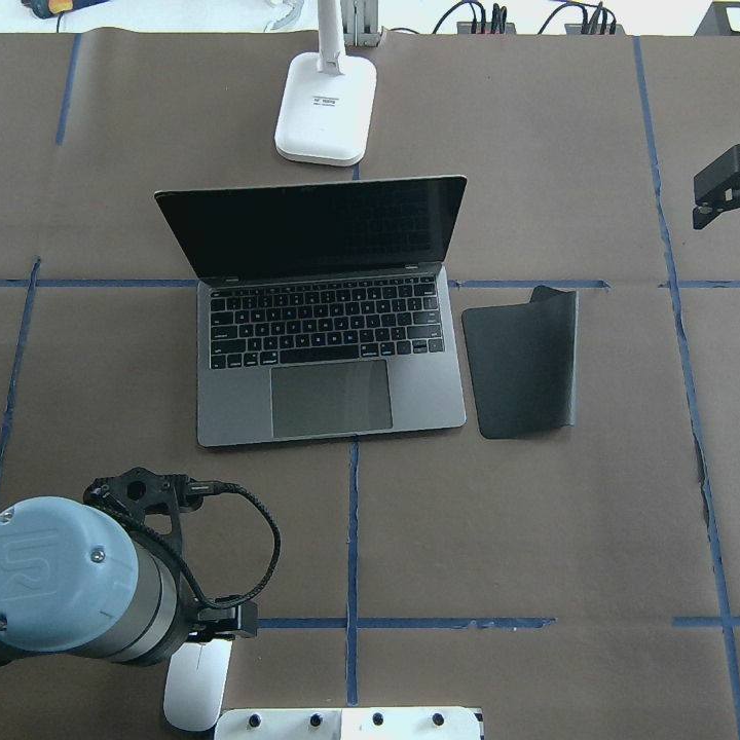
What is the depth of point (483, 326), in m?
0.880
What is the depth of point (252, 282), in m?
0.892
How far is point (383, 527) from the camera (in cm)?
79.2
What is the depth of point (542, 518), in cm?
79.5
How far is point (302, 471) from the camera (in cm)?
81.6
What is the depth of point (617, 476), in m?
0.817
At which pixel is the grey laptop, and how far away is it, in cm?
(350, 286), 88.9 cm
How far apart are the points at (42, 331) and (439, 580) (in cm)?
55.1
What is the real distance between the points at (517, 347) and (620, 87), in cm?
43.7
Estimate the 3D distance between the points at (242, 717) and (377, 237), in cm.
56.0
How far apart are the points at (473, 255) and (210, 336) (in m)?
0.343
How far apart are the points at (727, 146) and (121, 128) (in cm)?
82.4
